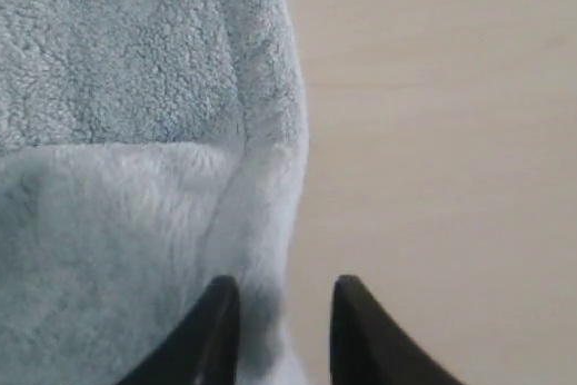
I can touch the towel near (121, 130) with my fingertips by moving 2.0 inches to the left, 1.0 inches up and 2.6 inches forward.
